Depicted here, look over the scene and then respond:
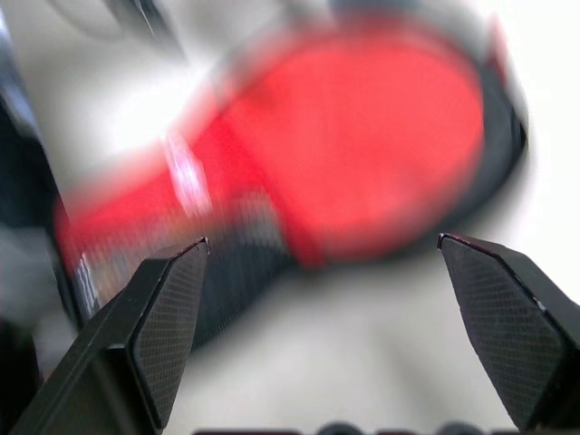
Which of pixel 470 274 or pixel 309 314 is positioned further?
pixel 309 314

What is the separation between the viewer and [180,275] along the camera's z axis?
3.19 inches

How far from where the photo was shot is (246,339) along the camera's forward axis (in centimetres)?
18.2

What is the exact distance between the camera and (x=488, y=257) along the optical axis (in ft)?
0.261

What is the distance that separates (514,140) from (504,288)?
16.5 centimetres

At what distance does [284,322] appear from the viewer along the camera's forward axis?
0.184 m

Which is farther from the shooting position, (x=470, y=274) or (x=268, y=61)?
(x=268, y=61)

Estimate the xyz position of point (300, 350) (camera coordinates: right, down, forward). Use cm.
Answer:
(0.7, 6.7, 17.9)

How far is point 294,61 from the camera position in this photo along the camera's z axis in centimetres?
24.3

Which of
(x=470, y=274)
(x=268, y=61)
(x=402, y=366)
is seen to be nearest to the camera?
(x=470, y=274)

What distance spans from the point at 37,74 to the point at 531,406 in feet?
1.133

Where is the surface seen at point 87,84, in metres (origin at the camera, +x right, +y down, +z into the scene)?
(-0.147, -0.098, 0.263)

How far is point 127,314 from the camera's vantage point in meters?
0.064

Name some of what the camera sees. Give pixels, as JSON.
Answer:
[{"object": "paddle", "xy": [390, 136]}]

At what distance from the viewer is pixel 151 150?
0.232 m

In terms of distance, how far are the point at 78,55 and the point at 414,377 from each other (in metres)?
0.316

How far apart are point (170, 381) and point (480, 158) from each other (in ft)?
0.641

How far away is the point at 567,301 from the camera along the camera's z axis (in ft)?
0.213
